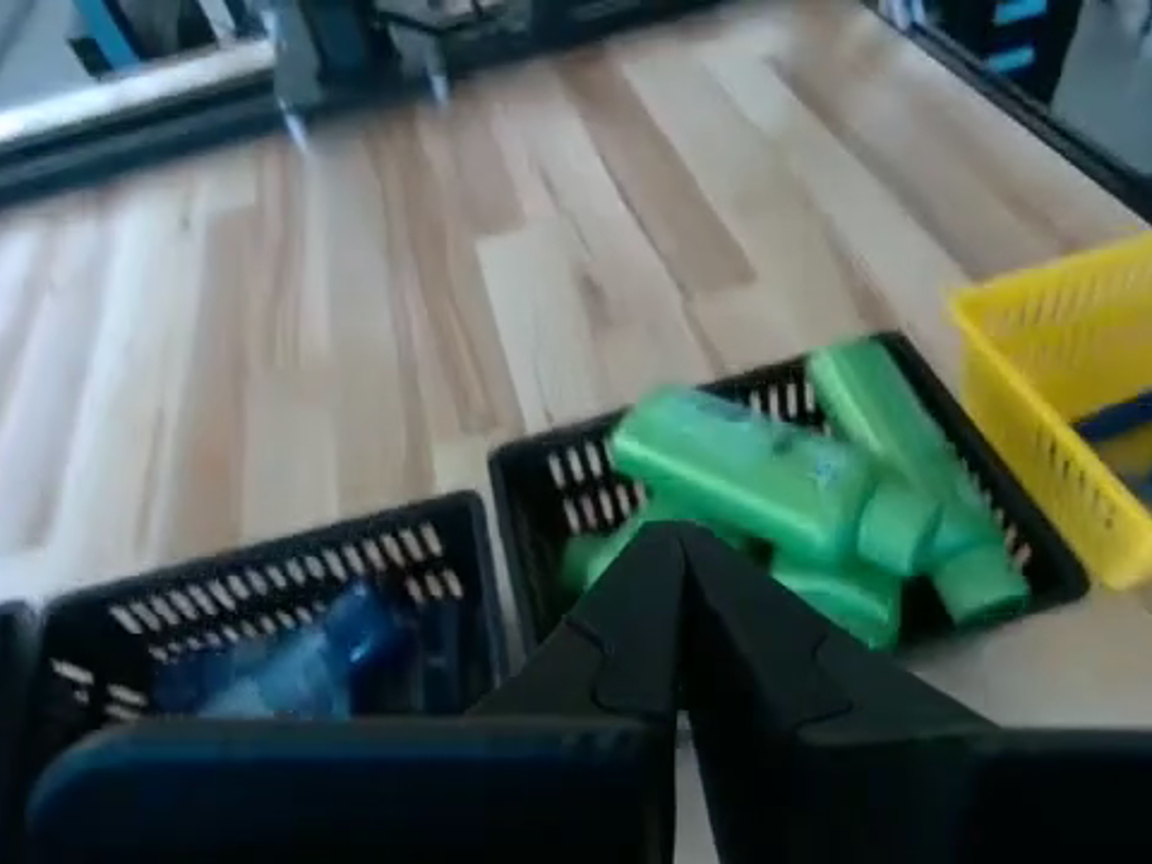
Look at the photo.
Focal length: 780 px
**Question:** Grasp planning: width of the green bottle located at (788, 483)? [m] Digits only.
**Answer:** 0.036

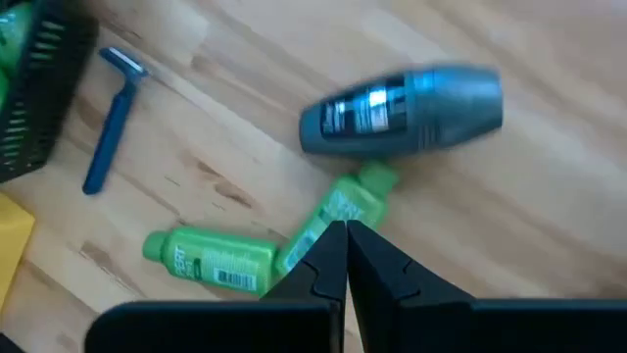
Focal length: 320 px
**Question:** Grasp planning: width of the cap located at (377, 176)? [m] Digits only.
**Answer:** 0.021

